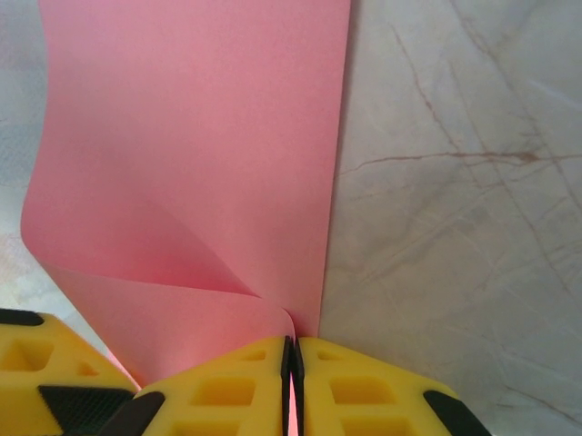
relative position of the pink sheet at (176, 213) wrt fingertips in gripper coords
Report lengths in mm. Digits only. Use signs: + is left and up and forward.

(31, 32, 18)

